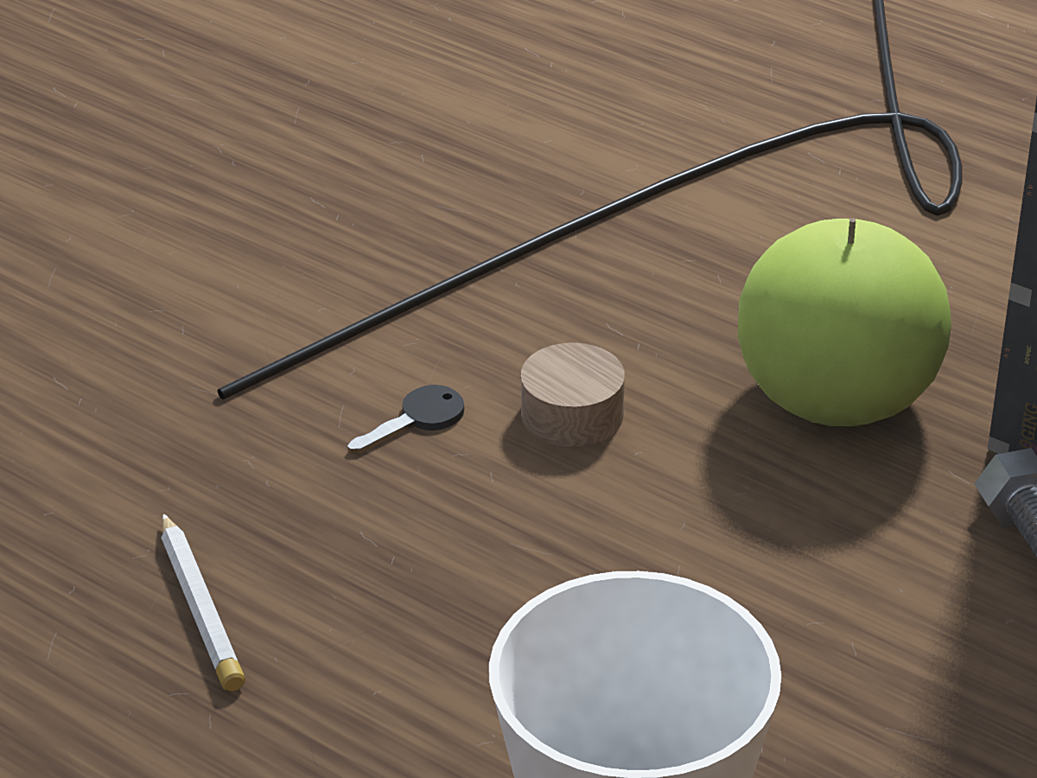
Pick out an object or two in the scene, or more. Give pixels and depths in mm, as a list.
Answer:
- pencil (202, 607): 886 mm
- key (416, 413): 979 mm

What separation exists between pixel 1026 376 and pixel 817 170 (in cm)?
21.7

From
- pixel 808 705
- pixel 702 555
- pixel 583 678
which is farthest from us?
pixel 702 555

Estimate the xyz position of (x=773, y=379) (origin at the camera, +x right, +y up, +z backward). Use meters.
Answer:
(0.098, 0.003, -0.947)

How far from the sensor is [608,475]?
37.54 inches

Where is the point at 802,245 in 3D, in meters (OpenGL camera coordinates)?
(0.108, 0.055, -0.946)

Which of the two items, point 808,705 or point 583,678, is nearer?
point 583,678

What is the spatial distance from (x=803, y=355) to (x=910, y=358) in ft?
0.133

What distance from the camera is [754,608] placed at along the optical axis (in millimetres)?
895

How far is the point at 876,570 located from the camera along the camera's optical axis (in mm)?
910

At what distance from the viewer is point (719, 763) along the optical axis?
2.389 feet

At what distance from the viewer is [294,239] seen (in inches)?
42.54

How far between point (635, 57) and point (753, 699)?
49.8 centimetres

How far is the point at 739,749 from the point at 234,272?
0.411 meters

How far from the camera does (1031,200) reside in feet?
2.914

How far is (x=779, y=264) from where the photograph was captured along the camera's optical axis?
3.100ft

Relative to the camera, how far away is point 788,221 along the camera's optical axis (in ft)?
3.569

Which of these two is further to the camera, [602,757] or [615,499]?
[615,499]
